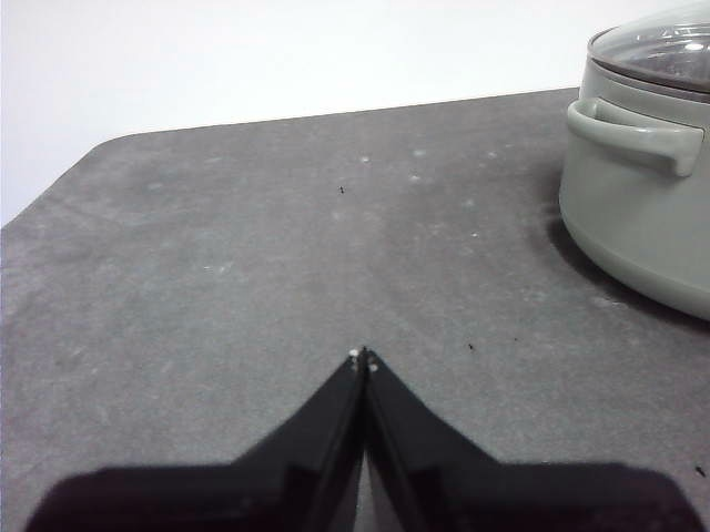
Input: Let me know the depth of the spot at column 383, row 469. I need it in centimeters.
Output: It's roughly 9.5 centimeters from the lens.
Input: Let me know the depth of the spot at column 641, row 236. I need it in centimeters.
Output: It's roughly 28.9 centimeters from the lens.
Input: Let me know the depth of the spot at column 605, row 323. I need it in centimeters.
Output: It's roughly 31.3 centimeters from the lens.
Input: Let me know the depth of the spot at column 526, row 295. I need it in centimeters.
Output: It's roughly 34.3 centimeters from the lens.
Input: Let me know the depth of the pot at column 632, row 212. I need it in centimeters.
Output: It's roughly 28.9 centimeters from the lens.
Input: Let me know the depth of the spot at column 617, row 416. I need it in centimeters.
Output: It's roughly 25.4 centimeters from the lens.
